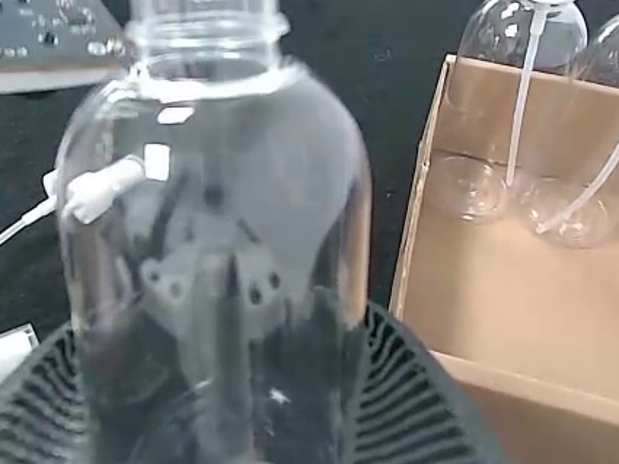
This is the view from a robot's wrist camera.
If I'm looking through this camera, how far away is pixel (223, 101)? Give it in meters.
around 0.114 m
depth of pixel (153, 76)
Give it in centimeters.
around 11.5 cm
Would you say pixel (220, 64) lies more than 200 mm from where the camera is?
nope
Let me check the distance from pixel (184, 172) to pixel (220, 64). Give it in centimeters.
around 2.0 cm
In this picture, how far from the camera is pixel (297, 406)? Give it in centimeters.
around 13.3 cm
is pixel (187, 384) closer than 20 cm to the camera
yep
